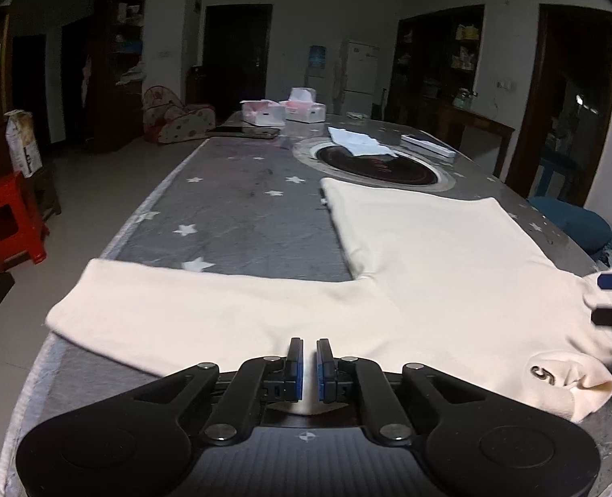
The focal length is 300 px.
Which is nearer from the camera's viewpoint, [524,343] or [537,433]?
[537,433]

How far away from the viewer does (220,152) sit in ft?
1.674

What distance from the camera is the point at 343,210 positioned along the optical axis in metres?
0.317

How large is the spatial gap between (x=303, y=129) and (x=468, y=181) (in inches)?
16.62

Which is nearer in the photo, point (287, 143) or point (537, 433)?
point (537, 433)

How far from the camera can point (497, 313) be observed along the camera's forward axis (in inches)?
7.89

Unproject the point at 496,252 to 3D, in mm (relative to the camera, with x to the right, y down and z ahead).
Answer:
(214, 0, 287)

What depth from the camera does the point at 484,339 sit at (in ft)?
0.579

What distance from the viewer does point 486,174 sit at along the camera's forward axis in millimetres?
625

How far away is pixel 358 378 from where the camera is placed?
8.9cm

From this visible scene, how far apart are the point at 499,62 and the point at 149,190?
320.6cm

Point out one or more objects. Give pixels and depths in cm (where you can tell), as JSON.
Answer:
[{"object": "red stool", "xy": [13, 220]}, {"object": "white folded cloth", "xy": [359, 141], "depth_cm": 64.5}, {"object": "grey star-patterned table cover", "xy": [234, 208], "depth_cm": 32.0}, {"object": "cream sweater", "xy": [428, 252], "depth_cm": 26.8}, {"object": "small label", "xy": [542, 375], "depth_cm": 13.5}, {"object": "round black hotplate", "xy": [379, 167], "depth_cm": 51.6}]

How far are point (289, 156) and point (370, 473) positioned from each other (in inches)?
19.74

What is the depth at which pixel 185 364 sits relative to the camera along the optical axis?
0.487 feet

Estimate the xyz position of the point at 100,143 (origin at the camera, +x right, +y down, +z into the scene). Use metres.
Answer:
(-2.465, -1.325, 2.831)

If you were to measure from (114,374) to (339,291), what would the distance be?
15.8cm

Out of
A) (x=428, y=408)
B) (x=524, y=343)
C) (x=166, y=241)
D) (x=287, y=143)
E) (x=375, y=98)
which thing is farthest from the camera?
(x=375, y=98)

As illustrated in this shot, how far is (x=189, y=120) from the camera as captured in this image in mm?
2945
